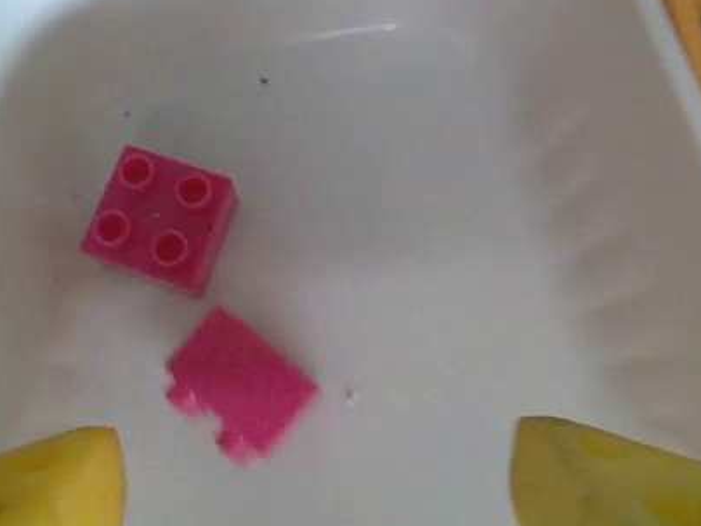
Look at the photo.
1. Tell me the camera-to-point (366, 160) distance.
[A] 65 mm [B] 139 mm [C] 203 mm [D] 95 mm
[C] 203 mm
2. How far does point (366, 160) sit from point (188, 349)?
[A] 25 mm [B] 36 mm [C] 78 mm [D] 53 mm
[C] 78 mm
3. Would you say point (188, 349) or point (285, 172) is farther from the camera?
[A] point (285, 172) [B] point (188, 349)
[A] point (285, 172)
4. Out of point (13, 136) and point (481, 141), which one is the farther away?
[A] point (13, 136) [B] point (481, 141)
[B] point (481, 141)
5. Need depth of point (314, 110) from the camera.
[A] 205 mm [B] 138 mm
[A] 205 mm
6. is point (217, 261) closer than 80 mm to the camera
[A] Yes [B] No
[B] No
